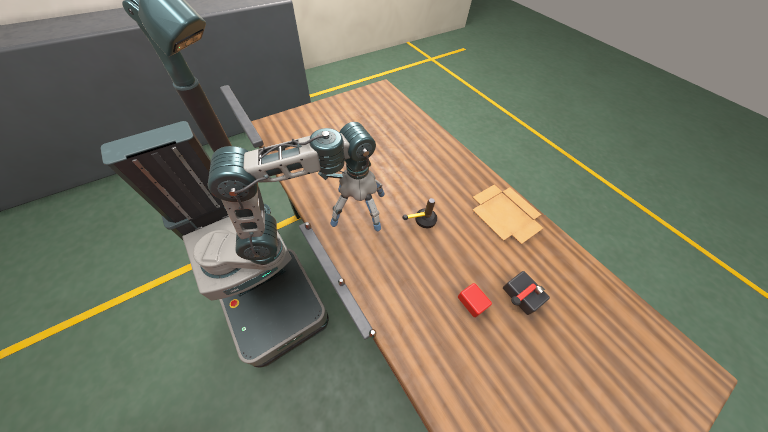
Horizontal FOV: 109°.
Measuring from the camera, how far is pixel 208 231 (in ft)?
3.328

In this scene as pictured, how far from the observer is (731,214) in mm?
2342

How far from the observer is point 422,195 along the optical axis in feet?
4.021

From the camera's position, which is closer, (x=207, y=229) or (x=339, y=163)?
(x=339, y=163)

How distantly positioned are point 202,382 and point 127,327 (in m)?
0.594

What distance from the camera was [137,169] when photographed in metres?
0.763

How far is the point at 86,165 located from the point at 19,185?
0.389 metres

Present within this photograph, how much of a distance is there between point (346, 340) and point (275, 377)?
41.8 centimetres

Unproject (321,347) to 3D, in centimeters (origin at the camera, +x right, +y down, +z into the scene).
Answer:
(-36.4, 76.6, 160.0)

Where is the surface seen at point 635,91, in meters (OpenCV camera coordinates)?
(3.113, -1.541, 3.401)

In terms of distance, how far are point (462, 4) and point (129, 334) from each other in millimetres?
5059

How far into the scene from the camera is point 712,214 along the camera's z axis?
233.1 cm

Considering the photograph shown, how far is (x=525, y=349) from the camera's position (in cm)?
88.5

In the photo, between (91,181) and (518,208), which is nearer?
(518,208)

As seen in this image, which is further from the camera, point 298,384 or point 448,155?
point 298,384

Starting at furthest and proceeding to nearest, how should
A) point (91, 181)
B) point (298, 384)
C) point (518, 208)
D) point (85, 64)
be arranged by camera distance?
point (91, 181) → point (85, 64) → point (298, 384) → point (518, 208)

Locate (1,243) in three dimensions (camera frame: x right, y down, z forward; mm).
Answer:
(-2588, 186, 1859)

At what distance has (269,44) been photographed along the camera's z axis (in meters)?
2.192

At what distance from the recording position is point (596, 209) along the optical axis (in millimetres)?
2296

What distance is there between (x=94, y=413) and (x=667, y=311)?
338.8 centimetres

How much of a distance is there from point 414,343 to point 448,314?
0.153m

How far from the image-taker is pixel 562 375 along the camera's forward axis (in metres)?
0.848

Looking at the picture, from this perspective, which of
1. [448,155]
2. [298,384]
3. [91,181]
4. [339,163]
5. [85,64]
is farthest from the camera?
[91,181]
